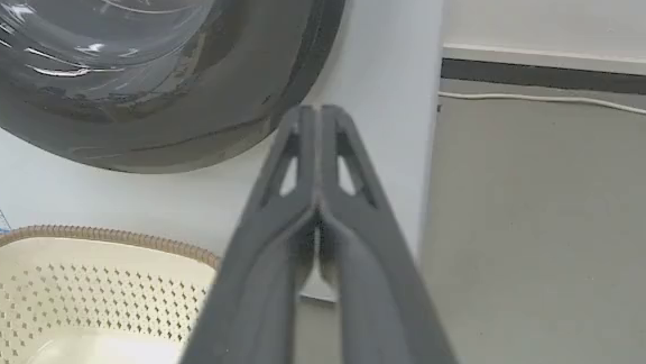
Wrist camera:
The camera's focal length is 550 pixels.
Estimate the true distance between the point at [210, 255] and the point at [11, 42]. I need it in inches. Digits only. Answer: 11
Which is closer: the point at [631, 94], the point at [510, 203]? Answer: point at [510, 203]
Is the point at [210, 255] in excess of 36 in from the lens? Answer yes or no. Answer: No.
